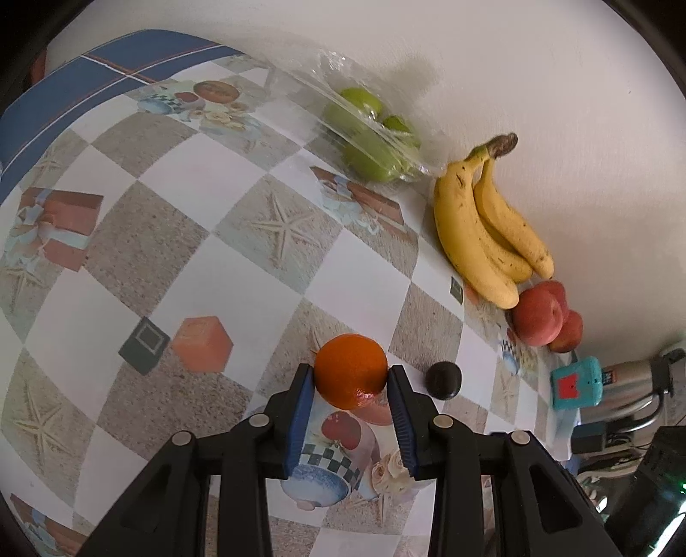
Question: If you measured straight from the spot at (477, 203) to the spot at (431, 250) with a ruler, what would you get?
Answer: about 8.3 centimetres

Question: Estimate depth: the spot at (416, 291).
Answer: about 20.4 centimetres

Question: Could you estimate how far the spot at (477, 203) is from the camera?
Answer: about 24.6 centimetres

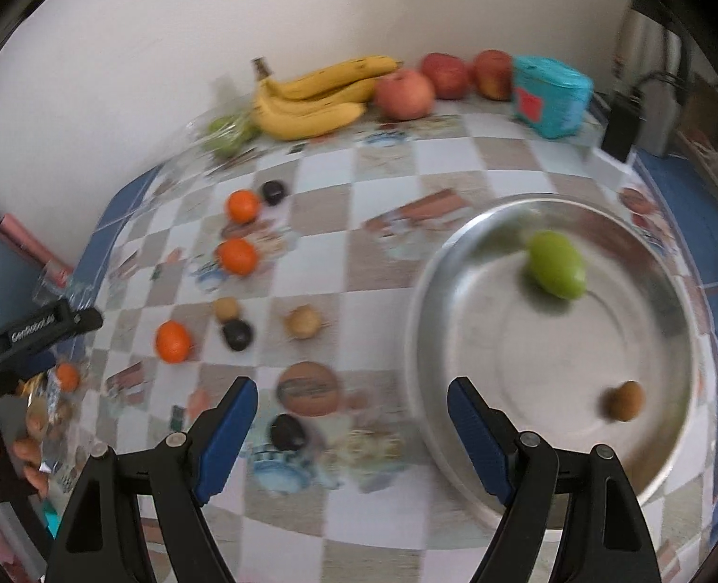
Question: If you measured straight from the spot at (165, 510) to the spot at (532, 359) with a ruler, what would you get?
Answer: about 20.4 centimetres

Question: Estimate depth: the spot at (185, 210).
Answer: about 35.2 centimetres

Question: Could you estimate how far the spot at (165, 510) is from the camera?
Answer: about 3.9 centimetres

